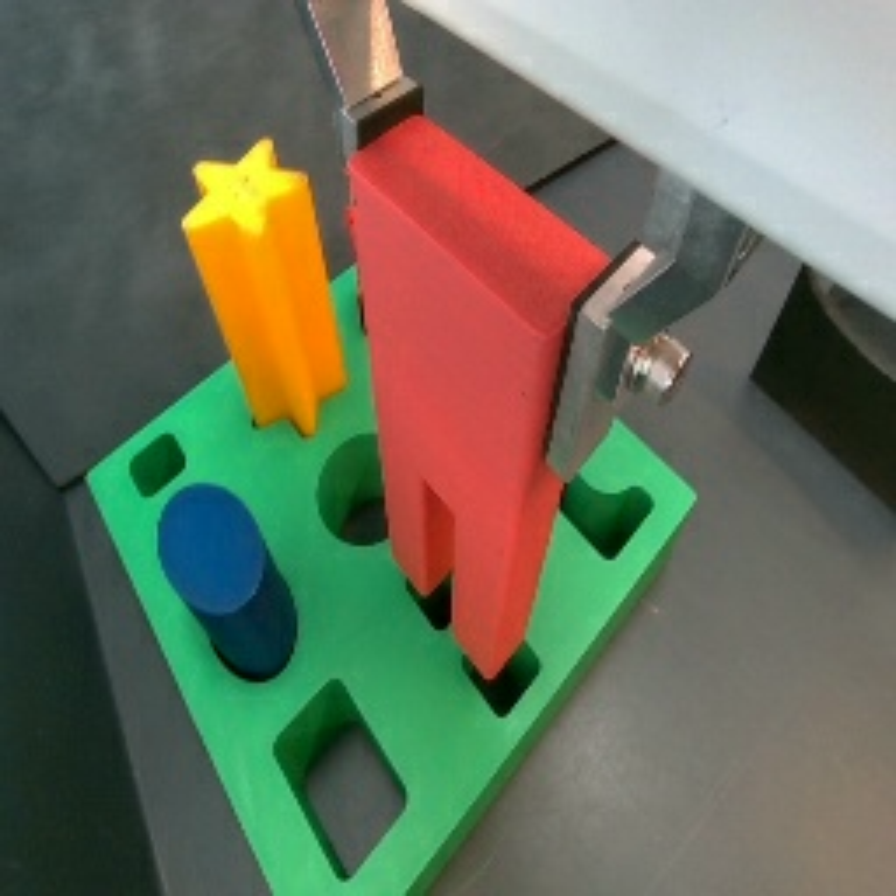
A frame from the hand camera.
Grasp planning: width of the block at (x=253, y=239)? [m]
0.052 metres or so.
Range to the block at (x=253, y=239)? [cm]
It's 22.2 centimetres away.
